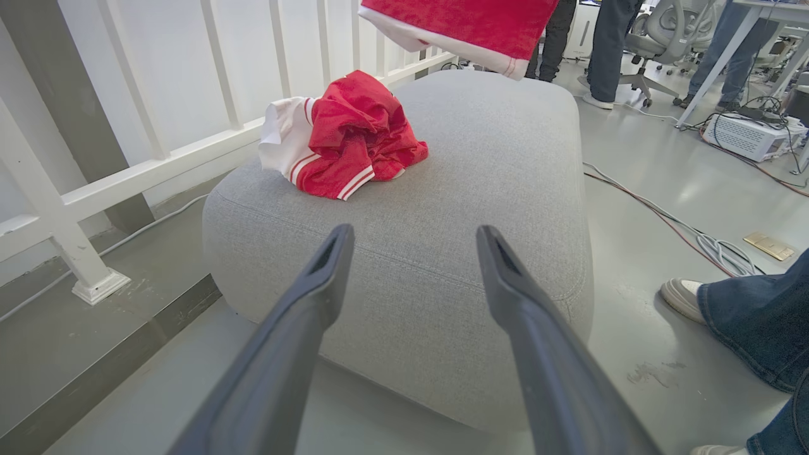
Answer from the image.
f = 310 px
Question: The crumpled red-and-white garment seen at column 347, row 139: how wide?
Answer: about 112 mm

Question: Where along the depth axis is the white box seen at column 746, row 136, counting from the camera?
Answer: about 1597 mm

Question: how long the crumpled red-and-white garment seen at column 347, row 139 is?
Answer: about 192 mm

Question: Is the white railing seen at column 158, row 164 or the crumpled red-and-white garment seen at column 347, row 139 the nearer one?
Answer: the crumpled red-and-white garment

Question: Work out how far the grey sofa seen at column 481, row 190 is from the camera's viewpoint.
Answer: about 412 mm

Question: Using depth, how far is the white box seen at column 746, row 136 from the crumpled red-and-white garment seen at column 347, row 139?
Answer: about 2338 mm

